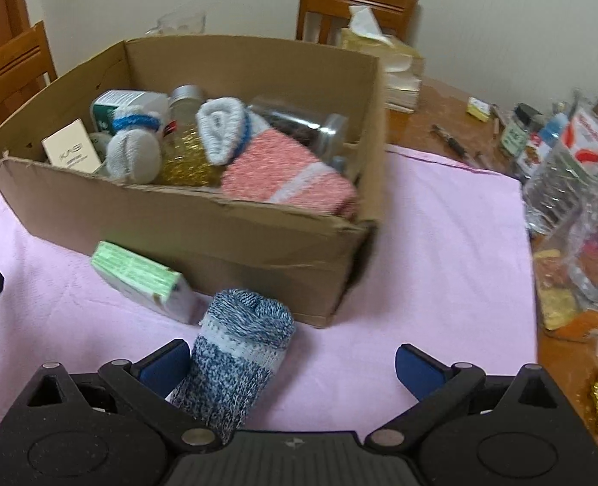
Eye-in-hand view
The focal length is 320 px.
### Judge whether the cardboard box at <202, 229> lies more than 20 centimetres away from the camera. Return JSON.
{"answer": false}

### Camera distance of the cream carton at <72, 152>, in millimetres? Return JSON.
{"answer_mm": 215}

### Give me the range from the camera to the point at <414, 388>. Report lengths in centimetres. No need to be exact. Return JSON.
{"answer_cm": 11}

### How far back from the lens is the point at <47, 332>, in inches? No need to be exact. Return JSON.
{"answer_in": 7}

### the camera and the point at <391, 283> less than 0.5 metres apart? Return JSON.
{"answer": true}

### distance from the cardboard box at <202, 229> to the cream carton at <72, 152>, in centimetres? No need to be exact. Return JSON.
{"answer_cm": 18}

